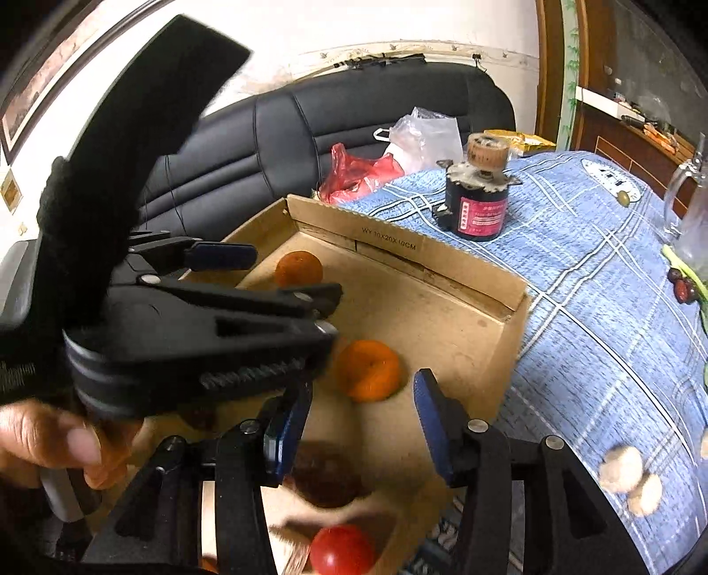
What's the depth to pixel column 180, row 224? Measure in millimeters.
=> 849 mm.
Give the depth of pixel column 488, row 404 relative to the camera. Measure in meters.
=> 0.112 m.
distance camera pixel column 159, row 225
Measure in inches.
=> 32.7 in.
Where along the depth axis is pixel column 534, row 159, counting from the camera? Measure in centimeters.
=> 31.0 cm.
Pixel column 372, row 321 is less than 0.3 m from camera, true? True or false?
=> True.
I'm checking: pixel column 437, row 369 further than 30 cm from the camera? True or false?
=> False.
